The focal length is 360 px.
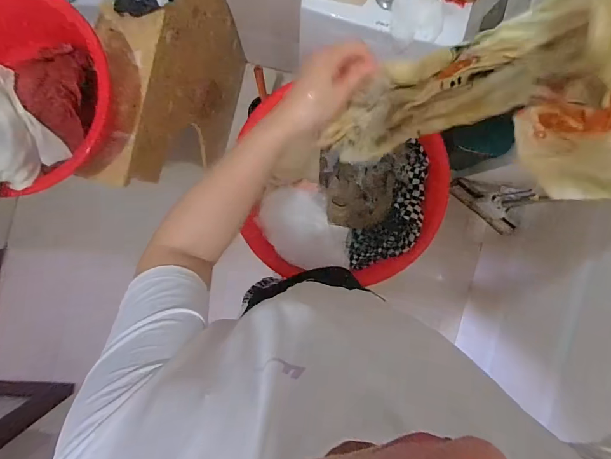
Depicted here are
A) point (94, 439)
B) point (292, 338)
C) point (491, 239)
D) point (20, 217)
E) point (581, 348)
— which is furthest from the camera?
point (491, 239)

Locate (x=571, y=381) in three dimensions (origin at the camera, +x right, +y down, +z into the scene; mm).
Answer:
(708, 403, 965)

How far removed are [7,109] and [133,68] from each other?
21.1cm

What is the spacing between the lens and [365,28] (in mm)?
756

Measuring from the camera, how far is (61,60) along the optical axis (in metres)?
0.571

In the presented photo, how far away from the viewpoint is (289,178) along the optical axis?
3.001 ft

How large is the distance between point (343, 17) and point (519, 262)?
3.578ft

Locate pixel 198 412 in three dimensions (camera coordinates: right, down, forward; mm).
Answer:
(-73, 124, 247)

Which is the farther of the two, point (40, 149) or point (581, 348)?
point (581, 348)

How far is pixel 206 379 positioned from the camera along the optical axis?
27.0 centimetres

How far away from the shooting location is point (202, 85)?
999 mm

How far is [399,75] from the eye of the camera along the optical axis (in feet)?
1.278

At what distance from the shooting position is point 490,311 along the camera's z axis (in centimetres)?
147.3

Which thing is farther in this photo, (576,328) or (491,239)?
(491,239)

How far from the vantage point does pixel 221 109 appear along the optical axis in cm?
121.1

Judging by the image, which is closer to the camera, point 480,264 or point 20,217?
point 20,217

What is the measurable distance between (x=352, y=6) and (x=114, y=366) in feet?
2.527

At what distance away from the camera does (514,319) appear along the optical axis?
1.363 metres

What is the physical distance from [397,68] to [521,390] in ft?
3.537

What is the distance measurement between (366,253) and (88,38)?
0.712 m

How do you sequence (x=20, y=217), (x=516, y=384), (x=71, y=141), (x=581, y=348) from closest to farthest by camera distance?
1. (x=20, y=217)
2. (x=71, y=141)
3. (x=581, y=348)
4. (x=516, y=384)

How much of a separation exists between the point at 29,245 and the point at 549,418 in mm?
1258

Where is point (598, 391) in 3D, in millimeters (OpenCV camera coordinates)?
(731, 405, 904)
